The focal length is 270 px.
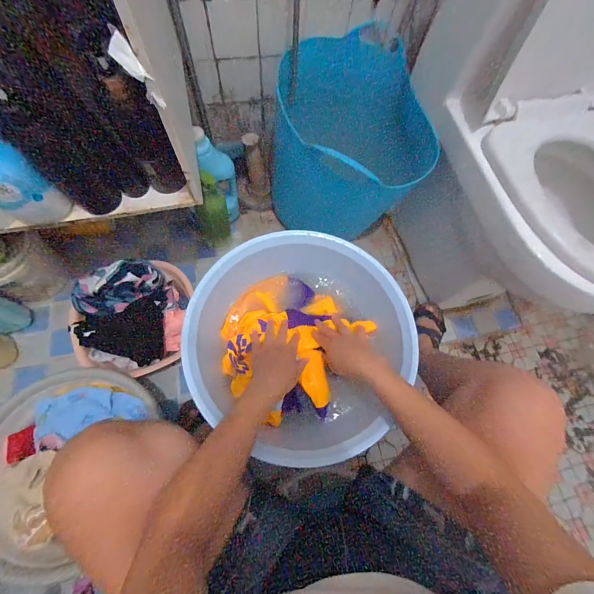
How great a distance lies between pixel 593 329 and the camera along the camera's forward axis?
2.853ft

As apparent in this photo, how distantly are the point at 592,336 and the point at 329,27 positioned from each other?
3.866 feet

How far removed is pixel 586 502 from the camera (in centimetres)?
72.1

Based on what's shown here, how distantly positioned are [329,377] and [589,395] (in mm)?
851

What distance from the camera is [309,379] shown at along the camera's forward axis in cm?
52.6

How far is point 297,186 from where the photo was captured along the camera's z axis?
2.931 feet

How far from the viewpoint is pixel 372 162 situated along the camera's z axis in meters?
0.829

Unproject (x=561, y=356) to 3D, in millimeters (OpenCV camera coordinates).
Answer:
(798, 180, 822)

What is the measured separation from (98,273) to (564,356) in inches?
50.69

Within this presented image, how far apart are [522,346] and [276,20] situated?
1.127 meters

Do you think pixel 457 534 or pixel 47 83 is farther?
pixel 47 83

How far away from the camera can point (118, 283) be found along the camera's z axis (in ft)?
1.964

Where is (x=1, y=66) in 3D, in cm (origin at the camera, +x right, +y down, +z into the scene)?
(-37.0, -28.9, 34.2)

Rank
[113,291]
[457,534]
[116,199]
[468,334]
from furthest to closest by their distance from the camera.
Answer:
[468,334], [113,291], [116,199], [457,534]

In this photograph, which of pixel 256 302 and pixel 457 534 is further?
pixel 256 302

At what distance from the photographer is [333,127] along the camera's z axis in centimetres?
81.9

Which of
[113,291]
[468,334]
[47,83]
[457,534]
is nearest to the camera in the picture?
[457,534]

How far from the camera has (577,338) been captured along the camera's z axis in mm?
844

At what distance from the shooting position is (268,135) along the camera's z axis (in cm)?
85.0

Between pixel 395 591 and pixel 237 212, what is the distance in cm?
87.5

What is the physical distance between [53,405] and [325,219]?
2.851 feet

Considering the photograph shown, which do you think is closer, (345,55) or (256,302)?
(256,302)

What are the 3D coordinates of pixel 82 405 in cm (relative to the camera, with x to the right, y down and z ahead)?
(-47.2, 23.9, 59.9)
